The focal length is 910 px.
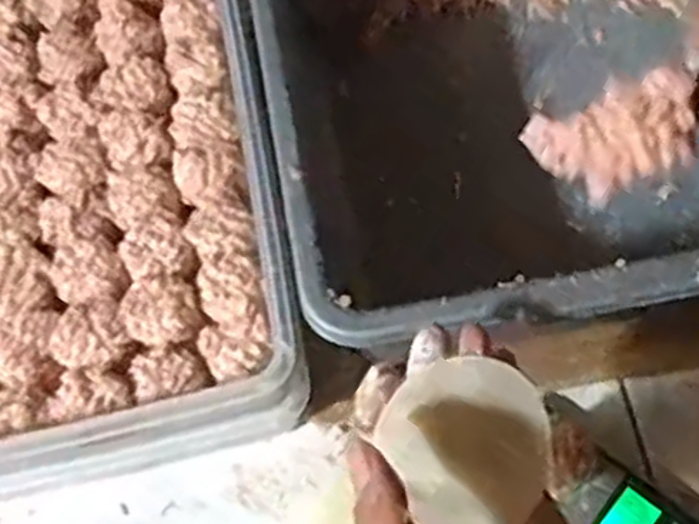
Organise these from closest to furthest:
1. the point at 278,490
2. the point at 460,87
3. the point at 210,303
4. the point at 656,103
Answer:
the point at 656,103
the point at 210,303
the point at 278,490
the point at 460,87

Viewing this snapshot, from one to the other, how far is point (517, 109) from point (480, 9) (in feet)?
0.250

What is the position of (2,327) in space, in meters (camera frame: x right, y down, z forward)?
(-0.173, 0.033, 0.455)

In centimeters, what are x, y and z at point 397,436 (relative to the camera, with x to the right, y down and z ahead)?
(2.0, 7.2, 37.5)

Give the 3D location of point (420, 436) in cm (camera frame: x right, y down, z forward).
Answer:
(2.9, 7.2, 37.6)

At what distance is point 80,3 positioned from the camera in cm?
54.1

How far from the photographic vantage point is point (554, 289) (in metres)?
0.410

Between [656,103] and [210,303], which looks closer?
[656,103]

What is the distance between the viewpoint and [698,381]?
1.722 feet

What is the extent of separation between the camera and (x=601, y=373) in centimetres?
52.8

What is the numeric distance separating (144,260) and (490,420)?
199 mm

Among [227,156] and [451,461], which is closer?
[451,461]

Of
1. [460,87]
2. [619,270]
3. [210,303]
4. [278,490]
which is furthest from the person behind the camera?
[460,87]

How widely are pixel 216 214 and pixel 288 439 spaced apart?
0.474 feet

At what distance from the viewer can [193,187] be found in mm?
486

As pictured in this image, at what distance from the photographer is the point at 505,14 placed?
2.045 feet

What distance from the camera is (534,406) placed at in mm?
381

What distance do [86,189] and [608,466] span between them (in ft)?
1.052

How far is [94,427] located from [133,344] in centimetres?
5.0

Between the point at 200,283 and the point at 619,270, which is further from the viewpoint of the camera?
the point at 200,283

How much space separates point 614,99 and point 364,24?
0.279 m

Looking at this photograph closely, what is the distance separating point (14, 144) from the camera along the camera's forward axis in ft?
1.664

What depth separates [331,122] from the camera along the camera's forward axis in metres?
0.600
